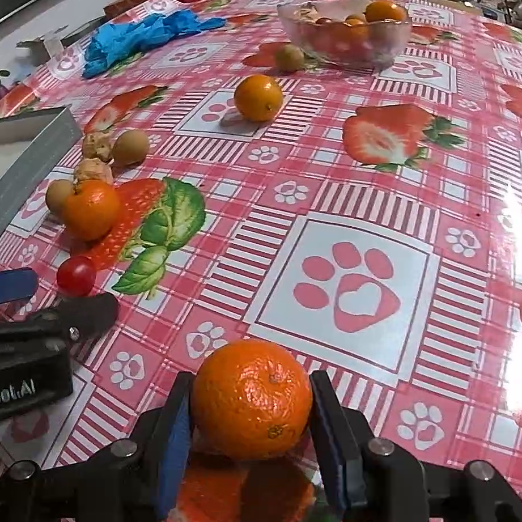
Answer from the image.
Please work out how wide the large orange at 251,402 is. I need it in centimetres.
Close to 3.6 cm.
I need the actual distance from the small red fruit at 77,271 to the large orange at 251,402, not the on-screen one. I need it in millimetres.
I'd say 124 mm.
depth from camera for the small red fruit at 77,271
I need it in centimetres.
It's roughly 16.8 cm from the lens.
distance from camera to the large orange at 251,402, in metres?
Close to 0.095 m.
